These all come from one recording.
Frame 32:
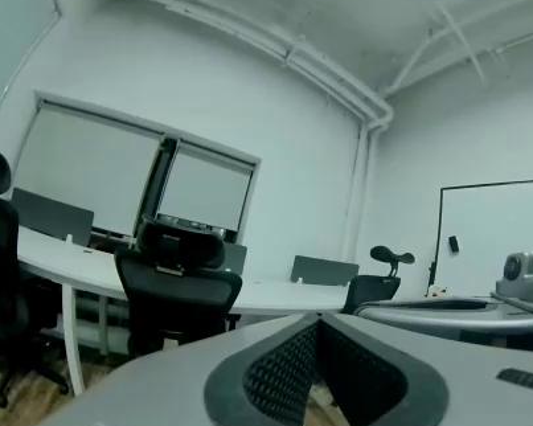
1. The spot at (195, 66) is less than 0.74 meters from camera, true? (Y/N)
N
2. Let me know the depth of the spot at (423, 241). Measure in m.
1.39
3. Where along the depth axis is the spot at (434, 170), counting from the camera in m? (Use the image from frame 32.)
1.43
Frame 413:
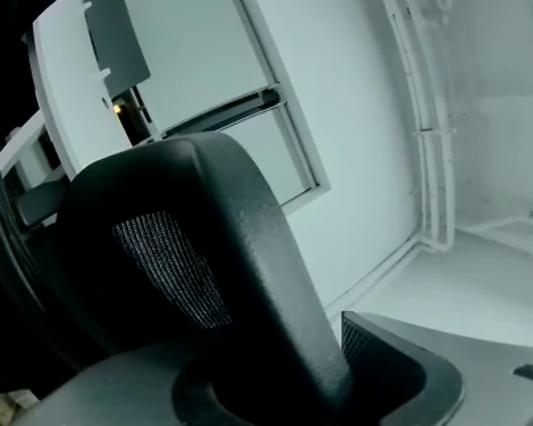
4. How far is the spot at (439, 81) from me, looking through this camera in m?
1.00
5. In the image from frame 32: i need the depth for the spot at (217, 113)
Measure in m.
1.60
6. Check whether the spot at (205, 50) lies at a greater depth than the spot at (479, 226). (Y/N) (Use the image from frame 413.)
N
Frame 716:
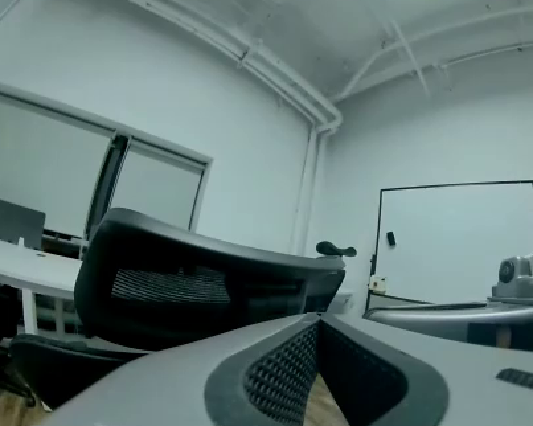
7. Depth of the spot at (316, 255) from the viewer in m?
2.20
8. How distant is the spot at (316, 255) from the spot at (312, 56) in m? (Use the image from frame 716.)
2.46
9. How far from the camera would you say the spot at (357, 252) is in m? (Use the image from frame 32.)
1.97
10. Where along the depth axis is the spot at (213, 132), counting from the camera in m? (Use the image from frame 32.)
1.58
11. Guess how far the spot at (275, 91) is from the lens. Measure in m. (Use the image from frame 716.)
2.15
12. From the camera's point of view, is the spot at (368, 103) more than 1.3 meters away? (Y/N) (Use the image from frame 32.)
Y
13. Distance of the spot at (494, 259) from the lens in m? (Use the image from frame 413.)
1.28
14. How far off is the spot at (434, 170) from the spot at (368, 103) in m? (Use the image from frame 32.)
1.03
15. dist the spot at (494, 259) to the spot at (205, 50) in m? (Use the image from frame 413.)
3.25
